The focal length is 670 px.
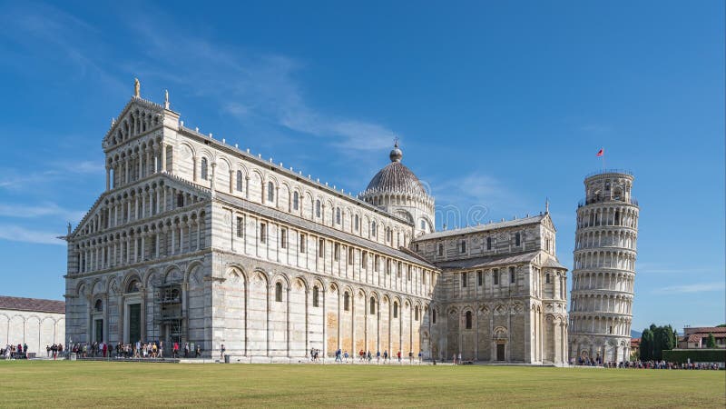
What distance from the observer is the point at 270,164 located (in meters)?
63.3

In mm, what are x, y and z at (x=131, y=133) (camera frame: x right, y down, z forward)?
(-19431, -5970, 56500)

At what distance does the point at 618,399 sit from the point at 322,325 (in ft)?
127

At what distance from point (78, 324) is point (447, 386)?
145 feet

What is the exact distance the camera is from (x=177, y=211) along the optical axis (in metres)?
50.7

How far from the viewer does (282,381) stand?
2430 cm

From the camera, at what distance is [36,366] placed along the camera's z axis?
33.4m

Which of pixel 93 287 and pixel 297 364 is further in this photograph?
pixel 93 287

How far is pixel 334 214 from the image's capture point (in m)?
71.2

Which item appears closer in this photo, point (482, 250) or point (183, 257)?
point (183, 257)

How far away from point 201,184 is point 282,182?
410 inches

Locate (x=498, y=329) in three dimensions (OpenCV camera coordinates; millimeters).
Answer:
(14640, 13464, 72750)

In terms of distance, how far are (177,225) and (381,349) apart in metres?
25.2

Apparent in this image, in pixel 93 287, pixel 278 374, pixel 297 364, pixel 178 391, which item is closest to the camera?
pixel 178 391

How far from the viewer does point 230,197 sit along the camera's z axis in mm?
55312

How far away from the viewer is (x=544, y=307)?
73.0 metres

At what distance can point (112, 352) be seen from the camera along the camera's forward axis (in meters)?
53.0

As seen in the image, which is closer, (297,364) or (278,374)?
(278,374)

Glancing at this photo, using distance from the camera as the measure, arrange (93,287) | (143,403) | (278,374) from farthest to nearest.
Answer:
(93,287)
(278,374)
(143,403)

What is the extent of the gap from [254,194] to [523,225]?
3210cm

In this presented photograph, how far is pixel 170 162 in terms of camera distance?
53062mm

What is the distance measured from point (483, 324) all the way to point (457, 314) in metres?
3.49

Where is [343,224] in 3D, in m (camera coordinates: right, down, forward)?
(-2.10, 2.10, 72.62)
